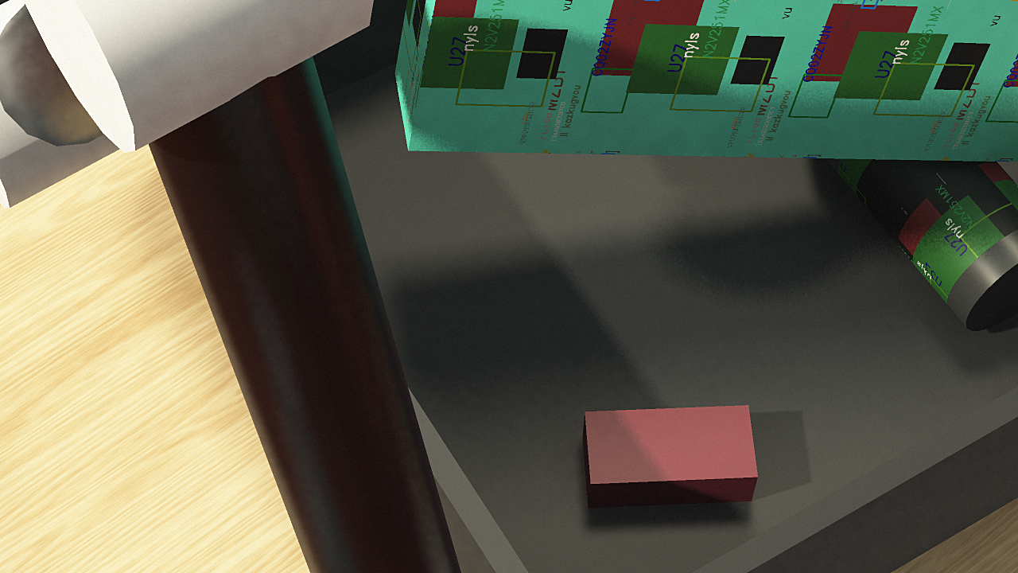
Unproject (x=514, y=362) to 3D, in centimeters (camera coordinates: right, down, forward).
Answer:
(0.3, 3.9, 99.2)

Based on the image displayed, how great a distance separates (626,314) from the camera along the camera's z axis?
1.01 m

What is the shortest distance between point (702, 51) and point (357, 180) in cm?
23.9

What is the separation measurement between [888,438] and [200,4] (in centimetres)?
57.7

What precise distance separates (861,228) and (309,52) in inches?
22.73

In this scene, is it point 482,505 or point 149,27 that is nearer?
point 149,27

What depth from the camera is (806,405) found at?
98.0 cm

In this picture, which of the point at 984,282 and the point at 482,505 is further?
the point at 984,282

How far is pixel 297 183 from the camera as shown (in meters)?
0.54

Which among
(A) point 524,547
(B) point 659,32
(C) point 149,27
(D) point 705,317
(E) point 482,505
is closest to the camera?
(C) point 149,27

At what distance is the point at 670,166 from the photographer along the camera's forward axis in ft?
3.47

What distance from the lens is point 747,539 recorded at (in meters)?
0.94

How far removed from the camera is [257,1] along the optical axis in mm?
486

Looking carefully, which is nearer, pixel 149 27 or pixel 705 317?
pixel 149 27

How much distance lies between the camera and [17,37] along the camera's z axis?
0.62 metres

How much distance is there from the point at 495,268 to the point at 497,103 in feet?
0.48

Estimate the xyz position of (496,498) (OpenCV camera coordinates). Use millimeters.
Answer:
(-6, 104, 952)

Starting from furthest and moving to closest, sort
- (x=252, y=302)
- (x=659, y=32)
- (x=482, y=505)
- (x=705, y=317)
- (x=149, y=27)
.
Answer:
(x=705, y=317) > (x=659, y=32) > (x=482, y=505) > (x=252, y=302) > (x=149, y=27)

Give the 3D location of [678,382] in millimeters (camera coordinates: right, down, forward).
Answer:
(86, 49, 987)

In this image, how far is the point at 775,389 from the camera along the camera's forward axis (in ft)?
3.23

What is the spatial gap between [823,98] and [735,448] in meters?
0.17

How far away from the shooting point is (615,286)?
40.01 inches

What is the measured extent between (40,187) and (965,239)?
0.47m
